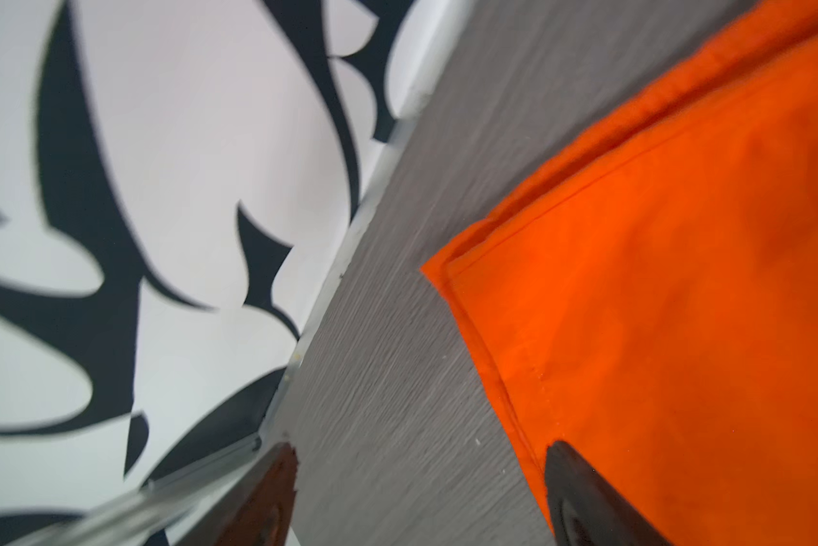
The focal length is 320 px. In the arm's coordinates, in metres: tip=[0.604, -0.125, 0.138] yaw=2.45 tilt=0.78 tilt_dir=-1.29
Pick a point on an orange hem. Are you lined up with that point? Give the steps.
Orange hem: pixel (495, 372)
Going straight down, the gripper lands at: (538, 366)
Offset right in the image ≈ -0.024 m
Offset up in the image ≈ -0.008 m
Image right, in the arm's axes = (cos(yaw), sin(yaw)) = (cos(2.45), sin(2.45)) = (-0.770, 0.638)
Image up, in the arm's axes = (-sin(yaw), cos(yaw)) = (-0.638, -0.770)
Move = offset right · image right + offset up · image up = -0.024 · (-0.770, 0.638) + (-0.008) · (-0.638, -0.770) = (0.024, -0.009) m
Goal = tip + move = (0.604, -0.125) + (0.024, -0.009) = (0.628, -0.134) m
Length of the move = √(0.024² + (-0.009)²) = 0.026 m
Lined up (within 0.02 m)? 0.026 ≥ 0.02, so no
